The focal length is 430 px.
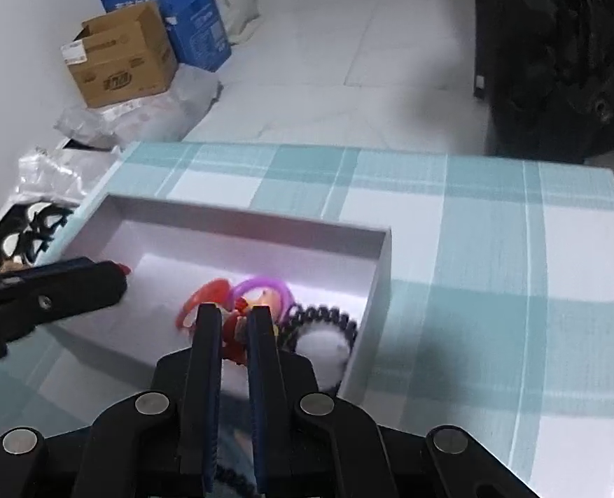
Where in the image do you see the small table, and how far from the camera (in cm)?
(575, 280), 23.0 cm

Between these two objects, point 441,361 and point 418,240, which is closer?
point 441,361

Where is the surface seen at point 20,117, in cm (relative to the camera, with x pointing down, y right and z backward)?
(-34.5, -76.2, -93.6)

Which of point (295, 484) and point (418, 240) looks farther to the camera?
point (418, 240)

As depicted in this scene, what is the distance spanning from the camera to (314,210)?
308 millimetres

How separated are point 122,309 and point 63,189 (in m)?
0.870

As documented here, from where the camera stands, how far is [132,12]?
3.254 feet

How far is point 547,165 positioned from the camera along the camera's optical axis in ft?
0.959

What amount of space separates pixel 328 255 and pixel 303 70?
1.174 metres

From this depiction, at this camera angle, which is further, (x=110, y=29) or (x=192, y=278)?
(x=110, y=29)

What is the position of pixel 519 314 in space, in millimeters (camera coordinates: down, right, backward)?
(39, 123, -227)

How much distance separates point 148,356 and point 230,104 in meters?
1.091

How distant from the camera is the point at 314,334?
0.222 meters

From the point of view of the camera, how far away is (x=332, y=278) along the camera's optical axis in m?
0.246

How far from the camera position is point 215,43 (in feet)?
4.269

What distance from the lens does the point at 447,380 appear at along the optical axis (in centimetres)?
21.2

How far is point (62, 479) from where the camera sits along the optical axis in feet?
0.187

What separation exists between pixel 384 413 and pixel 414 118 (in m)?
0.952
